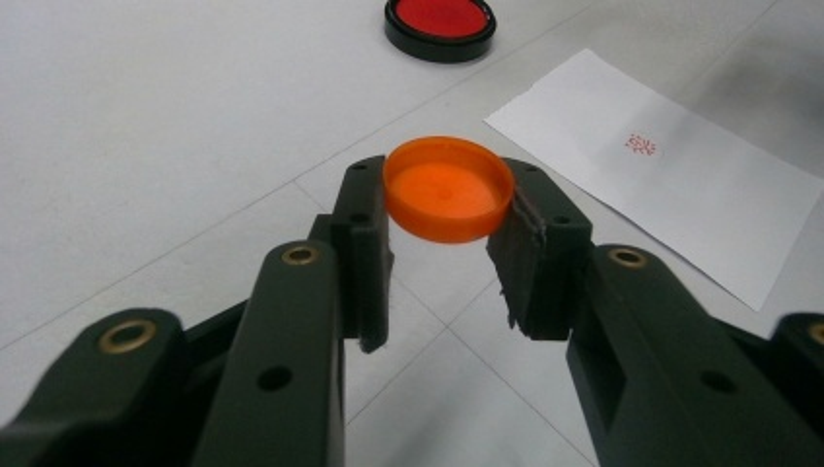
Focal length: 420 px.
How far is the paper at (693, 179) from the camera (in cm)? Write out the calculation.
True span ≈ 14.9 cm
Endpoints: (545, 76), (789, 246)
Span in pixels = √((789 − 545)² + (246 − 76)²) = 297 px
Depth = focal length × true span ÷ span in pixels = 420 × 14.9 ÷ 297 = 21.1 cm
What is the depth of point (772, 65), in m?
0.289
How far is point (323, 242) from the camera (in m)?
0.087
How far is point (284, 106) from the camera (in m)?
0.213
